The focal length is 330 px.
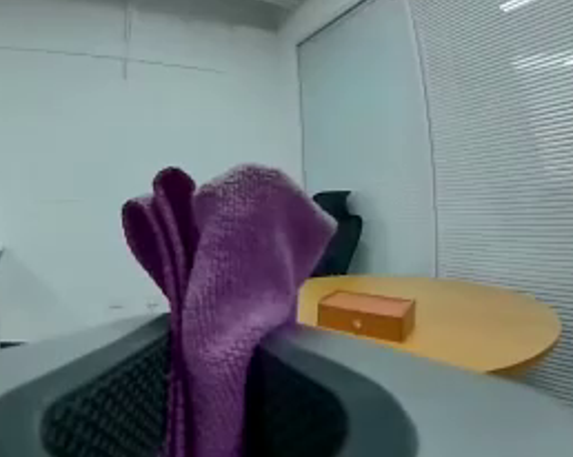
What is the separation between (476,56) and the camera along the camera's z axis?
56.85 inches

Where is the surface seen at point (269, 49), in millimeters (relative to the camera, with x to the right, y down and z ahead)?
(-105, -1606, 2770)

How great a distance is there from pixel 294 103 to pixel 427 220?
1.512 metres

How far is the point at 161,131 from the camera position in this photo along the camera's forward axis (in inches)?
90.78

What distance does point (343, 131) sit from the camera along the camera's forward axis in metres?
2.298

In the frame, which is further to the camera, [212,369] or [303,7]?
[303,7]

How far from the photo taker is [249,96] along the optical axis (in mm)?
2683

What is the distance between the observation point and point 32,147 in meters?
1.815

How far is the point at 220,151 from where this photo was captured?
8.457 feet

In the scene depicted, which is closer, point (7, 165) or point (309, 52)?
point (7, 165)

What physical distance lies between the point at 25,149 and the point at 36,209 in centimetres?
42.8

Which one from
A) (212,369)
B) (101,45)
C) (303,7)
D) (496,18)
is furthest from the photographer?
(303,7)

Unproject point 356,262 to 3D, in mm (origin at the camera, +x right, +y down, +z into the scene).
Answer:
(464, 232, 2306)

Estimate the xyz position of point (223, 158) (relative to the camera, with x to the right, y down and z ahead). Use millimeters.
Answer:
(-494, -549, 2589)

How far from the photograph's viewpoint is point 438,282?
5.032 feet

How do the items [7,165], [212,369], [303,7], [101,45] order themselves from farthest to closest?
[303,7]
[101,45]
[7,165]
[212,369]

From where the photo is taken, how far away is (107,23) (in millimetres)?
1984

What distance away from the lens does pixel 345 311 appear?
38.69 inches

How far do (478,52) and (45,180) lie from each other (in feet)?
8.790

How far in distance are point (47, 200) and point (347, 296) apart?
6.570 ft

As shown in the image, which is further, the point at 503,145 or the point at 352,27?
the point at 352,27

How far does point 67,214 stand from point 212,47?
1.770 m

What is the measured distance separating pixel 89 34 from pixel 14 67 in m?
0.624
